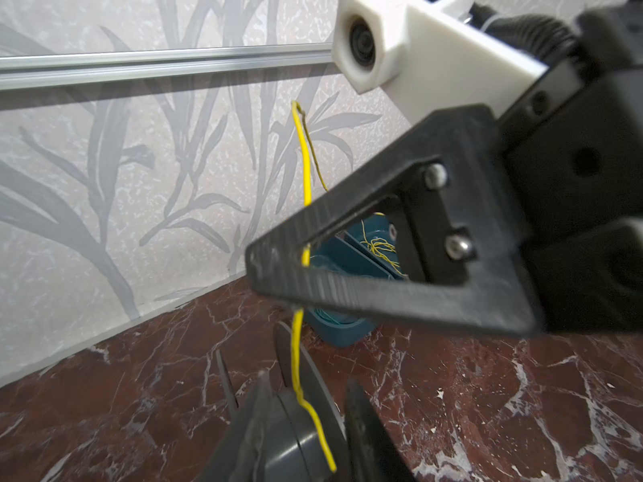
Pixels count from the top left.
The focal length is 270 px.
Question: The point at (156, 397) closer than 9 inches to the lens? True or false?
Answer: false

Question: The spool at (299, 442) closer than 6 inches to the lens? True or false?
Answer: false

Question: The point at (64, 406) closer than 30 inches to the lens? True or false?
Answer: true

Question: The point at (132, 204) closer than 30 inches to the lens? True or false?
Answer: true

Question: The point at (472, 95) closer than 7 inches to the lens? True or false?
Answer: true

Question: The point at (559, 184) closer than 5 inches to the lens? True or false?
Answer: true

